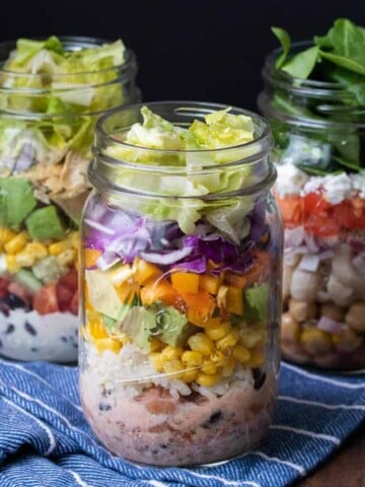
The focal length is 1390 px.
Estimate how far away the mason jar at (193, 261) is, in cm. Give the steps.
Endpoints: (179, 101), (179, 465)
Physical size ≈ 14.9 cm
Size in pixels = 465 - 101 = 364 px
Distance = focal length × physical size / size in pixels = 1390 × 14.9 / 364 = 56.9 cm
